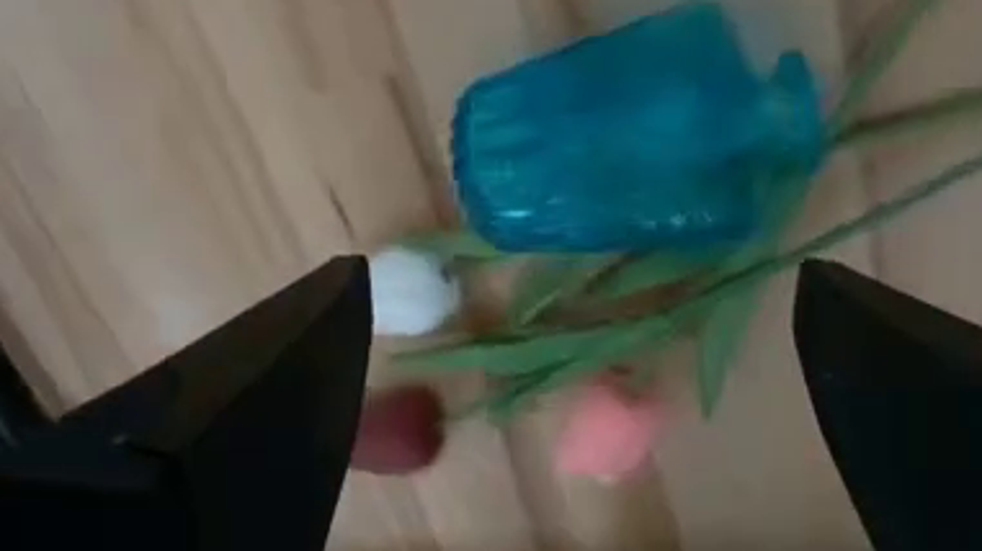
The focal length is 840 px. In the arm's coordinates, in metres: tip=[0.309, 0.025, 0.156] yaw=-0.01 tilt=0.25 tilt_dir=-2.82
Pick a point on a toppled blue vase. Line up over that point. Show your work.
Toppled blue vase: at (632, 127)
Spot straight below the gripper: (679, 7)
Error right in the picture ~ -0.009 m
Error up in the picture ~ -0.026 m
Picture right, in the arm's axes = (cos(yaw), sin(yaw)) = (cos(-0.01), sin(-0.01)) = (1.000, -0.010)
Picture up, in the arm's axes = (-sin(yaw), cos(yaw)) = (0.010, 1.000)
Move = error right * picture right + error up * picture up = -0.009 * (1.000, -0.010) + (-0.026) * (0.010, 1.000) = (-0.009, -0.026) m
New position = tip + move = (0.309, 0.025) + (-0.009, -0.026) = (0.300, -0.001) m
Distance to move = sqrt((-0.009)**2 + (-0.026)**2) = 0.028 m
Lined up before the move (within 0.02 m)? 0.028 >= 0.02, so no
